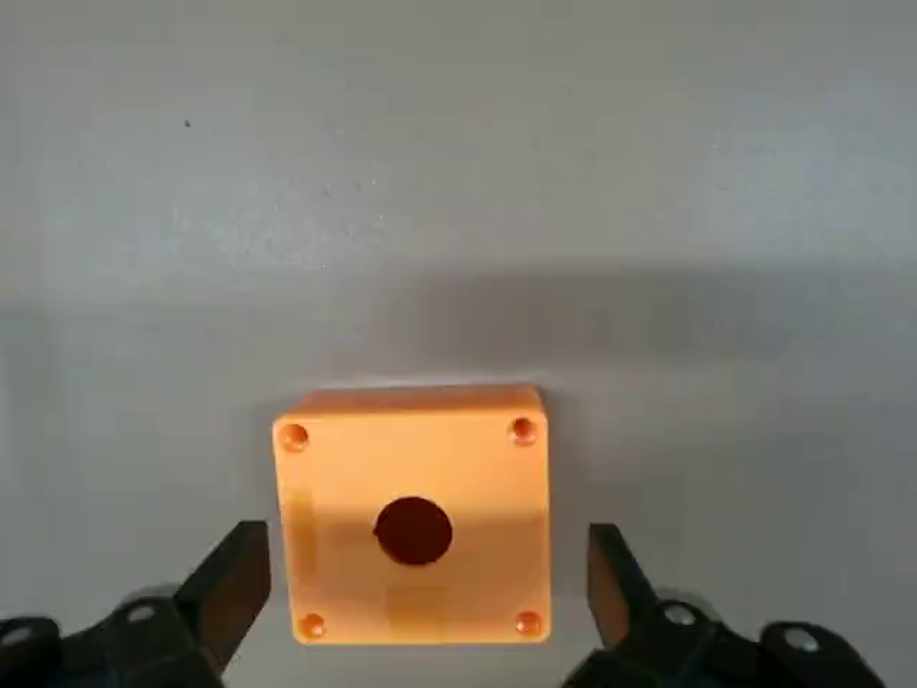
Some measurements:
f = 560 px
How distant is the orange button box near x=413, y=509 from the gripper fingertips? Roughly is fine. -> 1 cm
